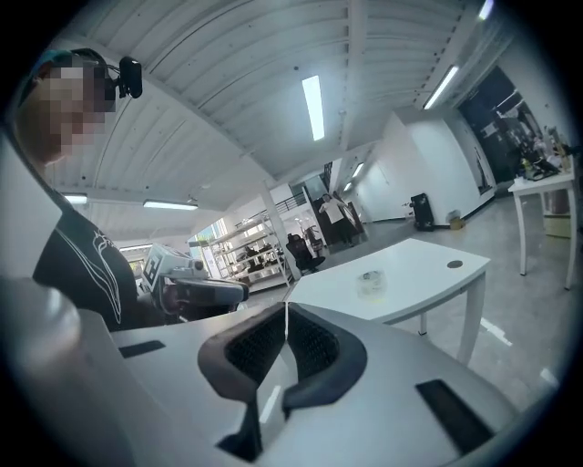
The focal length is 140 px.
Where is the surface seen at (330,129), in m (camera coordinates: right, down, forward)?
(0.396, -1.187, 1.298)

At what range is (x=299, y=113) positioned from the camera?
0.965 meters

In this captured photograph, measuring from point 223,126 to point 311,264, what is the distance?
168.1 cm

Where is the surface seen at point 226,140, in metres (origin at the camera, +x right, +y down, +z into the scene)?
(-0.565, -0.777, 0.928)

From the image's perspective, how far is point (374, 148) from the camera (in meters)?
1.874

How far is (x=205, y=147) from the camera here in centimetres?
91.9

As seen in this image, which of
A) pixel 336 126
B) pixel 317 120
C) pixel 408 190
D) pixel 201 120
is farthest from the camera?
pixel 408 190

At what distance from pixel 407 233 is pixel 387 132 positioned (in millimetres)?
1497

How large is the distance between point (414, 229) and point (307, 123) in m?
2.076

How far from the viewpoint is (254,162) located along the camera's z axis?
139.1cm

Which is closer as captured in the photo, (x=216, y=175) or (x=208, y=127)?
(x=208, y=127)

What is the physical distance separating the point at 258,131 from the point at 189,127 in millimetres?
576

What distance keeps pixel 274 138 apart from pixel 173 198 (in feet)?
4.488

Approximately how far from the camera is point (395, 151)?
4.889 feet

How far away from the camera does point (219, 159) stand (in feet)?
3.737

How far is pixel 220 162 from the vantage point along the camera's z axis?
1.193 m

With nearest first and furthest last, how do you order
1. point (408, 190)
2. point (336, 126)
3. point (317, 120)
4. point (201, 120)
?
1. point (201, 120)
2. point (317, 120)
3. point (336, 126)
4. point (408, 190)

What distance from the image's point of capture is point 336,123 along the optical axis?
3.963 feet

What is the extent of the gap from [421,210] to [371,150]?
52.15 inches

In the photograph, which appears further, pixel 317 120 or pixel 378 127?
pixel 378 127

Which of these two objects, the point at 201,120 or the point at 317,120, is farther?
the point at 317,120

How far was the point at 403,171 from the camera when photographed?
154.4 centimetres

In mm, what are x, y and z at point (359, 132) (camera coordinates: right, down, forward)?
(848, -1354, 1462)
